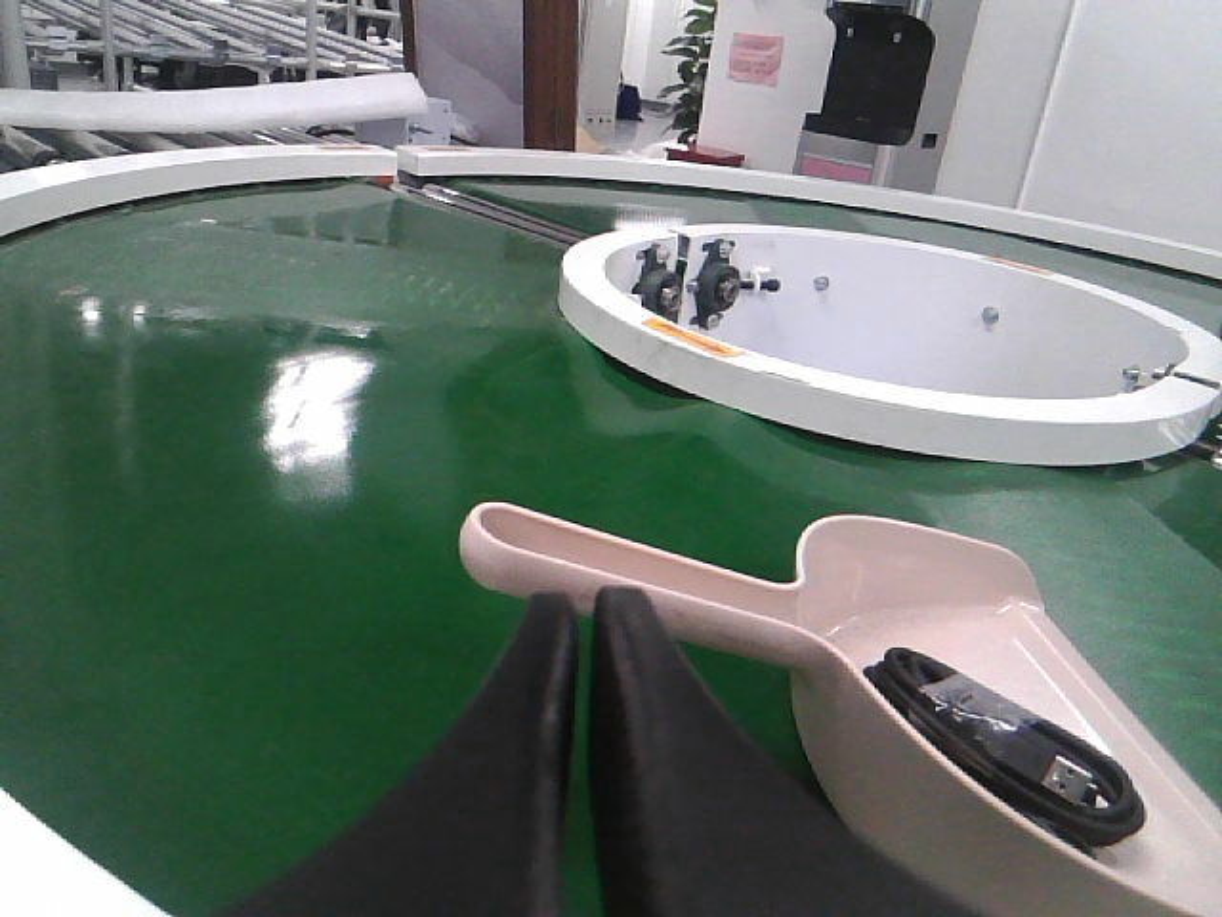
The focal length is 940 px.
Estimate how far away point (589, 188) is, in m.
1.515
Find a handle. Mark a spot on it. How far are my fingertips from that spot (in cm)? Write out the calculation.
Where the fingertips would meet: pixel (587, 650), depth ≈ 12.0 cm
Handle: pixel (520, 553), depth ≈ 28.0 cm
Ahead = object depth - fingertip depth = 28.0 - 12.0 = 16.0 cm
Right of the fingertips ≈ -2.0 cm
Down from the fingertips ≈ 1.1 cm
Straight-line distance = sqrt(ahead^2 + right^2 + down^2) = sqrt(16.0^2 + (-2.0)^2 + 1.1^2) = 16.2 cm
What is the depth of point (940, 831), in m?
0.268
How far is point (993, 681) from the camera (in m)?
0.403
